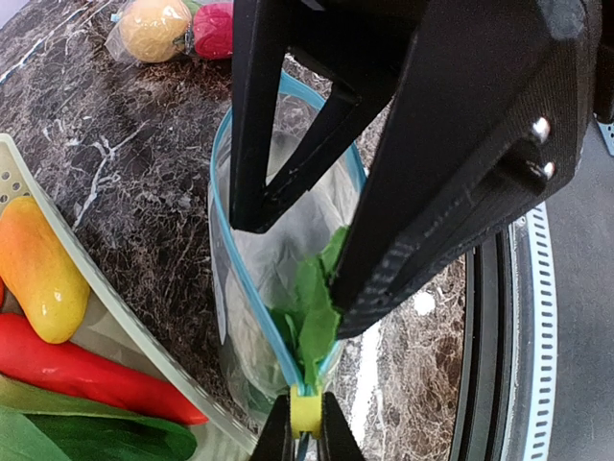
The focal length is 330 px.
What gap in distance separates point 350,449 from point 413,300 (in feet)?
0.661

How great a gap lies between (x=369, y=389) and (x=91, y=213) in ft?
0.839

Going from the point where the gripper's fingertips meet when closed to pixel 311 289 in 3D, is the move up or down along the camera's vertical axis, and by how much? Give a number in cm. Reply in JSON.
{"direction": "up", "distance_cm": 3.9}

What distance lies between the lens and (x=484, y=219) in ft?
0.232

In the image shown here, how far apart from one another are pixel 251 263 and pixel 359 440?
17.3 centimetres

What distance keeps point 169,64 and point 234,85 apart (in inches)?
11.18

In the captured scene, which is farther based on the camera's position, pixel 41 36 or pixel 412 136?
pixel 41 36

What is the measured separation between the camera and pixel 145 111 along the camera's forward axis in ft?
0.906

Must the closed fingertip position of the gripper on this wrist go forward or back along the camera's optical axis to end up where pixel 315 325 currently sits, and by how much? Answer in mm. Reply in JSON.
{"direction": "back", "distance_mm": 17}

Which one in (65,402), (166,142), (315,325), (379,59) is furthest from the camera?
(166,142)

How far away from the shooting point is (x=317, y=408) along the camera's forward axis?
0.246ft

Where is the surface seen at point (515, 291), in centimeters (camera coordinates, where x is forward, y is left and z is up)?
(26.2, -20.6, -5.6)

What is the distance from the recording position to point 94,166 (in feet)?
0.814

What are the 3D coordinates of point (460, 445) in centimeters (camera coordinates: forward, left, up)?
(20.5, -13.0, -17.2)

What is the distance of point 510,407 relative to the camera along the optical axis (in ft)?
0.720

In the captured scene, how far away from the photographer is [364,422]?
0.206 m

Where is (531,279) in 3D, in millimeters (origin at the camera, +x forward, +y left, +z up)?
(270, -232, -47)

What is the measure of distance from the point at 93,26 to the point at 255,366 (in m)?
0.465

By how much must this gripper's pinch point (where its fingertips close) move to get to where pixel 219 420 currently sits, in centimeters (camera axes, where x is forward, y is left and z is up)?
(3.2, 3.7, -2.8)

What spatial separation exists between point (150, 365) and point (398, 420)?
0.601 feet

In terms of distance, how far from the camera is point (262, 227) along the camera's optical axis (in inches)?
4.36

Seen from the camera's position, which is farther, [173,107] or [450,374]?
[173,107]

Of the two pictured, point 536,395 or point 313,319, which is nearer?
point 313,319

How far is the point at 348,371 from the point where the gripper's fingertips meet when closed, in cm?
13.9

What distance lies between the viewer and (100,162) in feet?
0.821

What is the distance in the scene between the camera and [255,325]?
0.102 metres

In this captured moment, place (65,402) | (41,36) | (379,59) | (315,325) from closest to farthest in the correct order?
(315,325), (379,59), (65,402), (41,36)
